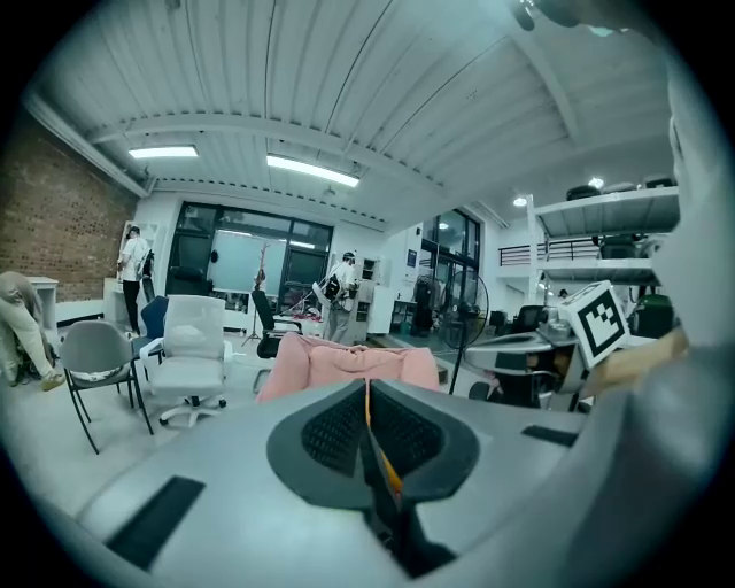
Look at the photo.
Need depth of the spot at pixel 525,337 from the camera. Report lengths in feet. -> Approx. 0.6 feet
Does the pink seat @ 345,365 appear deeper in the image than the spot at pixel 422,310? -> No
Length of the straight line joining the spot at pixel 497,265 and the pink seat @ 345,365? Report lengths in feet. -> Approx. 27.1 feet
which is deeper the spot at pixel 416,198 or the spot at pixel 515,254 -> The spot at pixel 515,254
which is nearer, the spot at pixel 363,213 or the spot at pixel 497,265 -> The spot at pixel 363,213
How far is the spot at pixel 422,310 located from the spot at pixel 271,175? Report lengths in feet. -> Approx. 14.8 feet
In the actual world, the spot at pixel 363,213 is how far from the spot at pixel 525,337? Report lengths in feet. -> Approx. 13.6 feet
